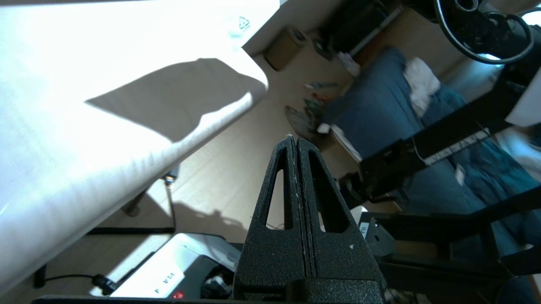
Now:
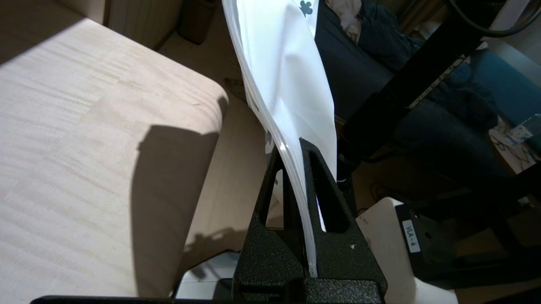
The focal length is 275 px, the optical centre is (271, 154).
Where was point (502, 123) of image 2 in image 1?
out of view
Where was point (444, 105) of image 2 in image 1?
[491, 208]
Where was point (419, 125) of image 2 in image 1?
[455, 215]
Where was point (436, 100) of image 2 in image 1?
[484, 200]
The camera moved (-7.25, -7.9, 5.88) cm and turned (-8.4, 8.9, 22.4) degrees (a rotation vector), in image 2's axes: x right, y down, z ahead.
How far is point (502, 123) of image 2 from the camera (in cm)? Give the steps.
In image 1: out of view, so can't triangulate
Depth by eye ≈ 194.4 cm
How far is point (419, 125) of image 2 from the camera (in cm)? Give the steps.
In image 1: (455, 215)
Lens distortion: small
Corrected for the turn = (455, 215) rotated by (8.4, -8.9, -22.4) degrees = (400, 111)
Disparity in x = 400 - 419 = -19 px
Pixels from centre = 400 - 271 = 129 px
Depth = (focal length · move right - pixels from centre · move ahead) / disparity = (275 · (-7.25) - 129 · 5.88) / (-19) = (-1993.75 - 758.52) / (-19) = -2752.27 / (-19) = 144.9 cm
